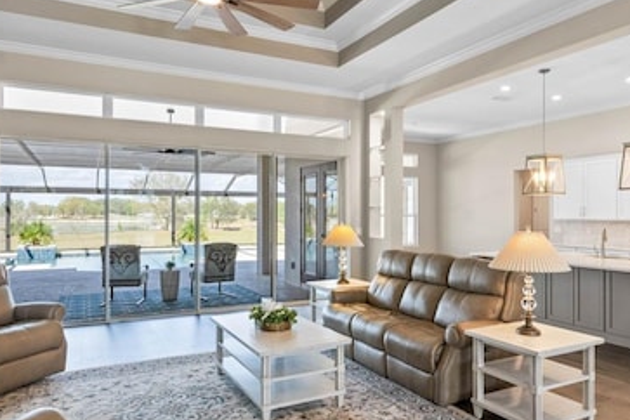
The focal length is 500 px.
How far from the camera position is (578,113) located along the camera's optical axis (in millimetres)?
8398

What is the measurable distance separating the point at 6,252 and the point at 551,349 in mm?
5710

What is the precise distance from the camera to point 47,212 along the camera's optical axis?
6086 millimetres

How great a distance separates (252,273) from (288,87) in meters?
2.86

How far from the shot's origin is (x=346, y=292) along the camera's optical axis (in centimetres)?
500

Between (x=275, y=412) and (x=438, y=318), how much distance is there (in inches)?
59.4

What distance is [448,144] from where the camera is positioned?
11.2m

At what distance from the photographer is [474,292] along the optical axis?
3871 mm

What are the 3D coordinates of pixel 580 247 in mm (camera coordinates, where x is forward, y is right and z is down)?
(8525, 4690, 659)

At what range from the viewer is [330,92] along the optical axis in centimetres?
727

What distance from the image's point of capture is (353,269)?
7.51 metres

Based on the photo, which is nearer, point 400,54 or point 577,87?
point 400,54

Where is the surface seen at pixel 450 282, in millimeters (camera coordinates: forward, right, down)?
(4133, 1150, 608)

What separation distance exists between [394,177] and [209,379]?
13.1 ft

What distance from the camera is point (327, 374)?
378cm

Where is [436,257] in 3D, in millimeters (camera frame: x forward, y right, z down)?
(4464, 1114, 435)

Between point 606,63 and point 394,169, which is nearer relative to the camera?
point 606,63

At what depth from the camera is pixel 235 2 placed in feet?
12.3

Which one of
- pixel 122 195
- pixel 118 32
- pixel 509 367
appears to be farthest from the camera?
pixel 122 195

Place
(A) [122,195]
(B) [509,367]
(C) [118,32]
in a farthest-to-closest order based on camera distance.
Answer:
(A) [122,195] → (C) [118,32] → (B) [509,367]

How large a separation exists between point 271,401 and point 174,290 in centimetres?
396

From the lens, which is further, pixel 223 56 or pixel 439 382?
pixel 223 56

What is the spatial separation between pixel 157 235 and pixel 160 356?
229cm
